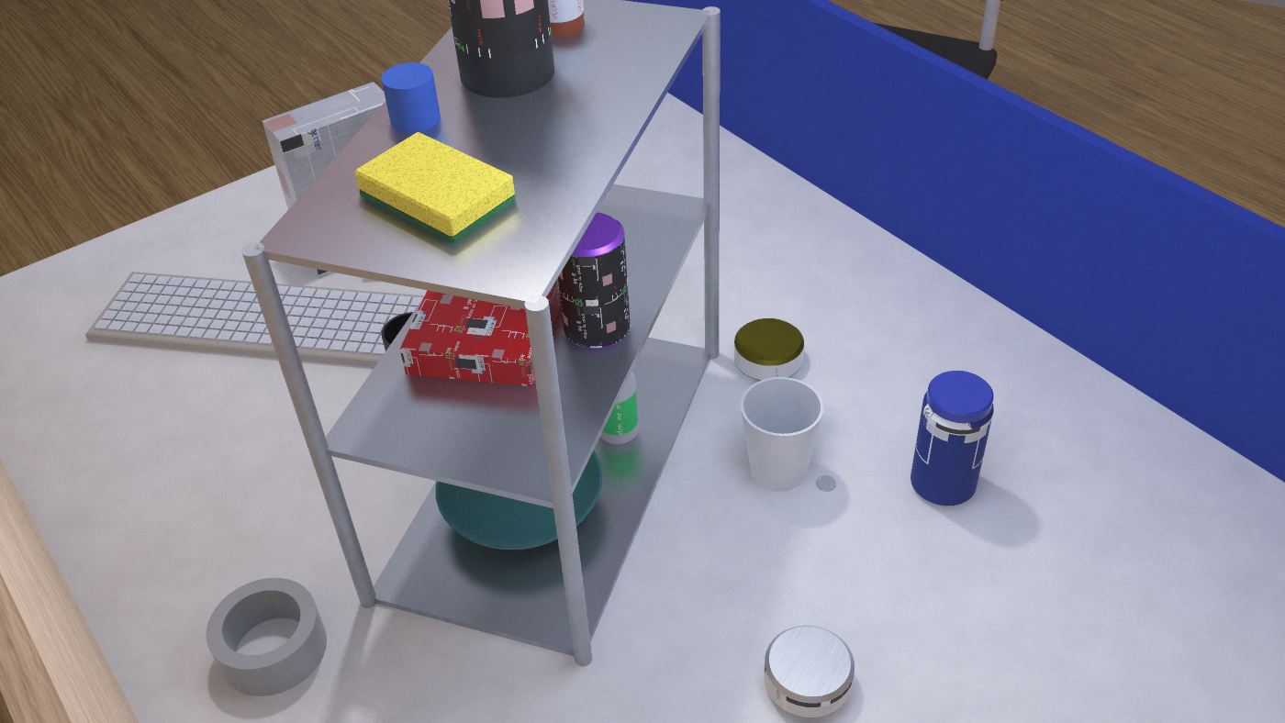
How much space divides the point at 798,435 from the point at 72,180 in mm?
2568

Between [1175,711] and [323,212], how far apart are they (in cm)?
89.3

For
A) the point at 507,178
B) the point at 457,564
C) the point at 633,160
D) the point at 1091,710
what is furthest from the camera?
the point at 633,160

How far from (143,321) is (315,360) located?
247 mm

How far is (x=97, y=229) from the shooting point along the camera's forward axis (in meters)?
3.005

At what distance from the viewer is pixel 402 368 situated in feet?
3.868

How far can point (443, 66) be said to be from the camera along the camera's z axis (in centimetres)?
114.5

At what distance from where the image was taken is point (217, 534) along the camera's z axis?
1.342m

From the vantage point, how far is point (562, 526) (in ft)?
3.450

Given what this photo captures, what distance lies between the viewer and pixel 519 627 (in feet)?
4.029

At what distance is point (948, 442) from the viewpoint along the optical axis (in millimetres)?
1257

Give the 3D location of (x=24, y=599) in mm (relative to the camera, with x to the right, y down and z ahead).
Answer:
(-329, 127, 649)

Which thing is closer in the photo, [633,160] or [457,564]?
[457,564]

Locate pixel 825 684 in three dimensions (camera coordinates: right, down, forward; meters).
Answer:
(0.171, 0.302, 1.135)

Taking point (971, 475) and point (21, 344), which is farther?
point (21, 344)

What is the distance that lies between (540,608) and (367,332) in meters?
0.493

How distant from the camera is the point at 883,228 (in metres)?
1.692

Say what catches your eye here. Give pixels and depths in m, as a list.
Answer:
- cup [781,416]: 1.365 m
